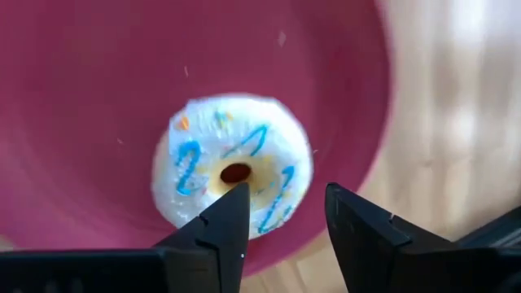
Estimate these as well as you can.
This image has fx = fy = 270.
> With the yellow-white donut at (232, 129) as the fixed target, is the red plate at (107, 60) moved down or up in the image?
Down
> which way to slide the yellow-white donut at (232, 129) so it lines up with the gripper, left or right in the photo?
Right
> To line up with the red plate at (107, 60), should the gripper head left or head right?
Left
> Is 2.6 cm of forward travel too little to carry the fingertips to the point where they line up with the yellow-white donut at (232, 129)?
No
